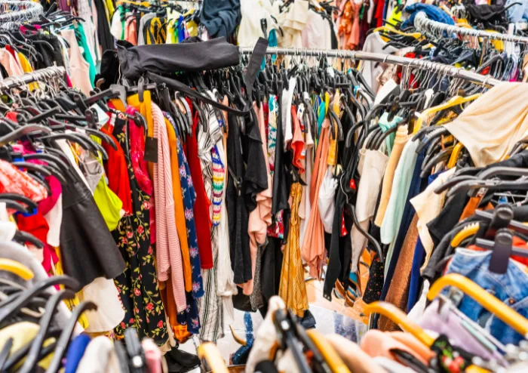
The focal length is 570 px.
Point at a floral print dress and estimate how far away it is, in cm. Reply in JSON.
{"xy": [139, 260], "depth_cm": 249.5}
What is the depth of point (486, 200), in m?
1.83
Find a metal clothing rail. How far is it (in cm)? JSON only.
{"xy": [382, 58], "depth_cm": 283.8}
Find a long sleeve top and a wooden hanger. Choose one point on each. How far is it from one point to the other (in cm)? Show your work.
Long sleeve top: at (166, 215), depth: about 248.5 cm
Wooden hanger: at (399, 320), depth: about 141.0 cm
Difference in the image plane: about 78.9 cm
Depth difference = 248.5 - 141.0 = 107.5 cm
Total distance = sqrt(difference in the image plane^2 + depth difference^2) = sqrt(78.9^2 + 107.5^2) = 133.3 cm
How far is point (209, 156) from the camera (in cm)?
259.3
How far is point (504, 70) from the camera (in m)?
2.96
